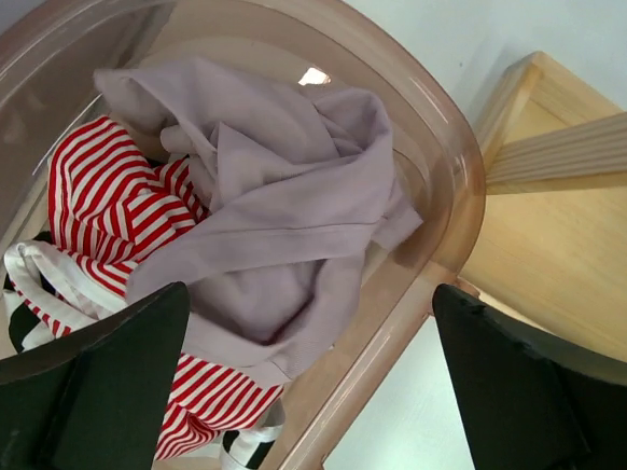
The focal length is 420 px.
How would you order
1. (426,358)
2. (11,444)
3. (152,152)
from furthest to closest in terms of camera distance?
1. (426,358)
2. (152,152)
3. (11,444)

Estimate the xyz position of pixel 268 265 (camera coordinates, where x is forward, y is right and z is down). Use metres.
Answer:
(0.293, -0.031, 0.021)

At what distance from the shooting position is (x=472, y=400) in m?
0.115

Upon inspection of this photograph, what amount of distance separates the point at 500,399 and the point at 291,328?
0.222 metres

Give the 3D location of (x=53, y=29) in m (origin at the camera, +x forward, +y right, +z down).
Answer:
(0.275, -0.170, -0.134)

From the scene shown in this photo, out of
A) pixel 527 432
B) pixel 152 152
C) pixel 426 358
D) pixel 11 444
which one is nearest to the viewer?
pixel 11 444

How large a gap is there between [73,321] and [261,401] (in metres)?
0.153

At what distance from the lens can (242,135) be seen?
29.9 centimetres

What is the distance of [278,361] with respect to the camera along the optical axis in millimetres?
316

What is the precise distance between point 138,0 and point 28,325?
0.836 feet

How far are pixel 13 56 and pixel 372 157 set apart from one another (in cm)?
24.5

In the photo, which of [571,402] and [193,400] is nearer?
[571,402]

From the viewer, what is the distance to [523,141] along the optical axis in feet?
1.146

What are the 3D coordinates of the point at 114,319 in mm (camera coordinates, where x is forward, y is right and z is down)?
(102, -48, 21)

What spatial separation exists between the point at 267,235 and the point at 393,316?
0.398 feet

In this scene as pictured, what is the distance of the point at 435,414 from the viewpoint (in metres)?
0.436

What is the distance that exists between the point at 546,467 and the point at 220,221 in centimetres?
23.5

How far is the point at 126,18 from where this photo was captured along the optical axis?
0.300 meters

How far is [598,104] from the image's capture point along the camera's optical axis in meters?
0.399

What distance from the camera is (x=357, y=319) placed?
36.2 centimetres

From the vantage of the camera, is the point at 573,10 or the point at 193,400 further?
the point at 573,10

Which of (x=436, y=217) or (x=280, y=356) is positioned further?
(x=436, y=217)

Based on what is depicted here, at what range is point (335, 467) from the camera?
0.424 meters
